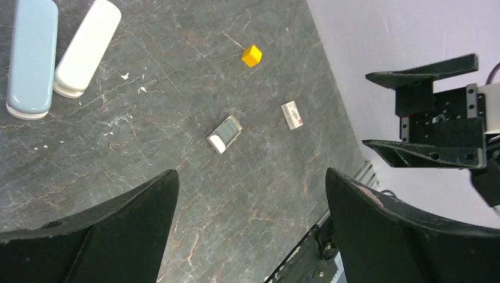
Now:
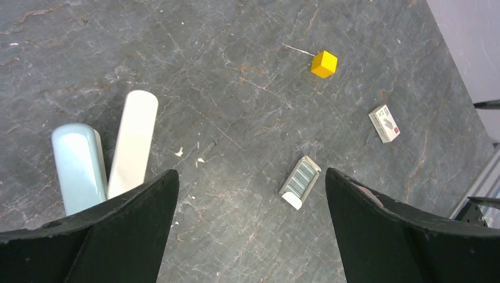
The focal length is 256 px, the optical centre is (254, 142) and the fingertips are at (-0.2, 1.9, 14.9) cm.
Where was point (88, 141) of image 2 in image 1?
[55, 19]
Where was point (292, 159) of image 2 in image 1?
[220, 116]
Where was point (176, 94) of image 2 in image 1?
[130, 31]
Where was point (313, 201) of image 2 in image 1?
[233, 155]
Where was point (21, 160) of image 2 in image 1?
out of view
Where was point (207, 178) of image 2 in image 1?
[147, 105]
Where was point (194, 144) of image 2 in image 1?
[139, 75]
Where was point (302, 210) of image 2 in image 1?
[223, 159]
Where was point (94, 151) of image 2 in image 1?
[55, 36]
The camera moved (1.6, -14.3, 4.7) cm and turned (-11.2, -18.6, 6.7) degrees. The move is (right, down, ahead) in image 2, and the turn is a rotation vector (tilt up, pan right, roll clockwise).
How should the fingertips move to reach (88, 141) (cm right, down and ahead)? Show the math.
In image 1: (55, 19)
Lens distortion: small
Corrected for the turn = (55, 19) rotated by (11.2, 18.6, -6.7) degrees = (139, -1)
Disparity in y = -1 - 141 = -142 px
Pixels from centre = -1 - 142 = -143 px
Depth = (focal length * move down - pixels from centre * move ahead) / disparity = (256 * (-14.3) - (-143) * 4.7) / (-142) = (-3660.8 - (-672.1)) / (-142) = -2988.7 / (-142) = 21.0 cm
Right of the camera = (x - centre x) * depth / focal length = (88 - 254) * 21.0 / 256 = -13.6 cm
Down from the camera = (y - centre y) * depth / focal length = (141 - 142) * 21.0 / 256 = -0.1 cm
Offset = (right, down, depth) - fingertips = (-13.6, -0.1, 21.0) - (-0.2, 1.9, 14.9) = (-13.4, -2.0, 6.1) cm
Would the fingertips close on that exact spot? no
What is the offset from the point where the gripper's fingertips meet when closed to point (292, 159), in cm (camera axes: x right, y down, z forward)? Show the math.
In image 1: (220, 116)
Lens distortion: small
Corrected for the turn = (220, 116) rotated by (11.2, 18.6, -6.7) degrees = (298, 62)
Disparity in y = 62 - 159 = -97 px
Pixels from centre = 62 - 142 = -80 px
Depth = (focal length * move down - pixels from centre * move ahead) / disparity = (256 * (-14.3) - (-80) * 4.7) / (-97) = (-3660.8 - (-376)) / (-97) = -3284.8 / (-97) = 33.9 cm
Right of the camera = (x - centre x) * depth / focal length = (292 - 254) * 33.9 / 256 = 5.0 cm
Down from the camera = (y - centre y) * depth / focal length = (159 - 142) * 33.9 / 256 = 2.3 cm
Offset = (right, down, depth) - fingertips = (5.0, 2.3, 33.9) - (-0.2, 1.9, 14.9) = (5.2, 0.4, 19.0) cm
Would the fingertips close on that exact spot? no
